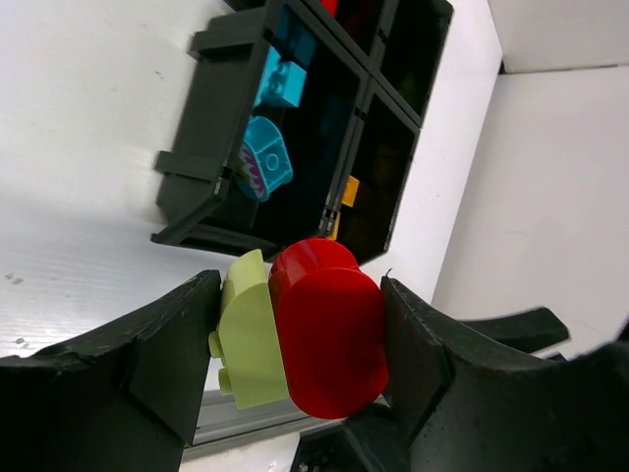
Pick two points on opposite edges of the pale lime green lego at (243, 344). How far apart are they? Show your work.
True span ≈ 5.0 cm
Endpoints: (229, 269), (255, 405)
Span in pixels = √((255 − 229)² + (405 − 269)²) = 138 px
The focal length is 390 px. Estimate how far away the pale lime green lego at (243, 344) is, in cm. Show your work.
Depth = focal length × true span / span in pixels = 390 × 5.0 / 138 = 14.1 cm
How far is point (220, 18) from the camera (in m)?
0.272
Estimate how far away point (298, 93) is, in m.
0.325
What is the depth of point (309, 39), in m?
0.278
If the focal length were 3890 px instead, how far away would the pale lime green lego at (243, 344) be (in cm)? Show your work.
Depth = focal length × true span / span in pixels = 3890 × 5.0 / 138 = 140.9 cm
